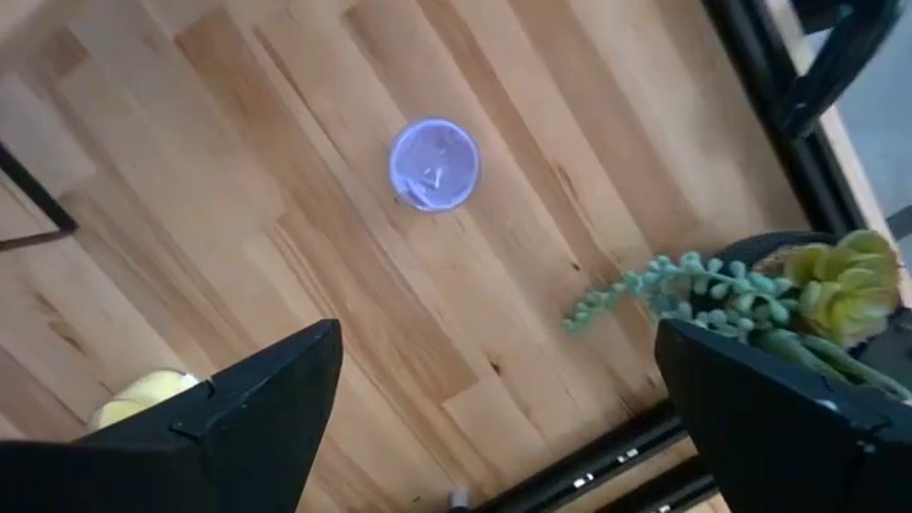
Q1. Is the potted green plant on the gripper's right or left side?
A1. Right.

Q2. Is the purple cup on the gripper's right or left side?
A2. Left.

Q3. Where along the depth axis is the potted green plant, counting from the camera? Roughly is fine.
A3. 24 cm.

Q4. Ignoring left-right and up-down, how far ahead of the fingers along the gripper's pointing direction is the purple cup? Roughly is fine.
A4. 16 cm.

